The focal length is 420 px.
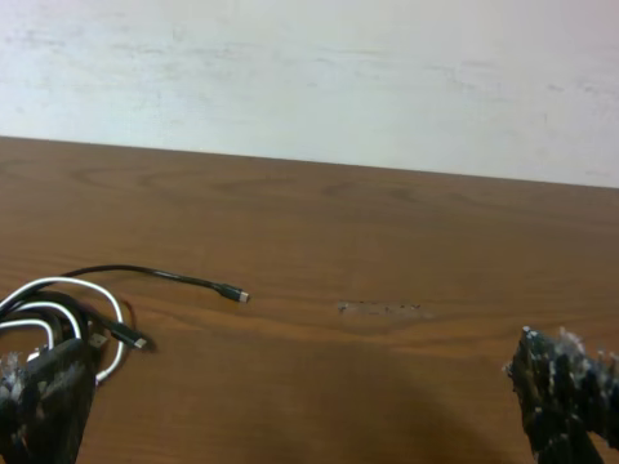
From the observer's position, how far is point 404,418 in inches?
10.81

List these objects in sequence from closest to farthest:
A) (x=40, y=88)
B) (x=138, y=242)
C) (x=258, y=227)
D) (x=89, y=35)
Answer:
(x=138, y=242)
(x=258, y=227)
(x=89, y=35)
(x=40, y=88)

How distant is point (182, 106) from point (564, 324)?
0.517 m

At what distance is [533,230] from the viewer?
49.8 cm

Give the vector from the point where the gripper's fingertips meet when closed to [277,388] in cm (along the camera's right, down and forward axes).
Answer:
(-1.8, 7.3, 19.0)

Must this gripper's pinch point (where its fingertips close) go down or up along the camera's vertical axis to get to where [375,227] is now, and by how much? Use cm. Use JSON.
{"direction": "up", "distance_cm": 4.0}

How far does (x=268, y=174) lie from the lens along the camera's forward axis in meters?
0.570

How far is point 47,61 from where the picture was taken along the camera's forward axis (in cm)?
55.7

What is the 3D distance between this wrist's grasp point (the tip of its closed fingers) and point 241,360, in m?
0.221

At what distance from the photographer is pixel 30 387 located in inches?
2.82

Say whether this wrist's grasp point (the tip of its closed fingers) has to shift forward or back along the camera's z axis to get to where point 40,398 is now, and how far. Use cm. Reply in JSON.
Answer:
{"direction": "back", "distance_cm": 2.1}

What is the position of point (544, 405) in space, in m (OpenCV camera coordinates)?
(0.047, 0.034, 0.084)

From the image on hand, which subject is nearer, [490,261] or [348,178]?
[490,261]

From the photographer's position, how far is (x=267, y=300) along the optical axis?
14.11 inches

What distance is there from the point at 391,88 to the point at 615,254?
0.319 meters

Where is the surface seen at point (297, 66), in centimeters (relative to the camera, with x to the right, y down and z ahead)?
(-1.6, -21.3, 53.6)

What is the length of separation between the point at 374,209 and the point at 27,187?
0.423m

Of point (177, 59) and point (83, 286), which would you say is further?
point (177, 59)

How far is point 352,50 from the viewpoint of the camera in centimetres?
52.0

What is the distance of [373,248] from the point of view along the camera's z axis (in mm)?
438

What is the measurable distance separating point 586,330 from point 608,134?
12.63 inches

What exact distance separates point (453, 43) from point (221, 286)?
1.307 feet

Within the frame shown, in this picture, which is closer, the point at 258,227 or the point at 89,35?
the point at 258,227

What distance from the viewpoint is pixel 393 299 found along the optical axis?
0.373 metres

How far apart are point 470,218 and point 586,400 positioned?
1.511ft

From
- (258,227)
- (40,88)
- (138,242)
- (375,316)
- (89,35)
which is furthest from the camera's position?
(40,88)

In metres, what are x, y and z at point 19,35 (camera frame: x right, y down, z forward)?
(-0.389, -0.265, 0.541)
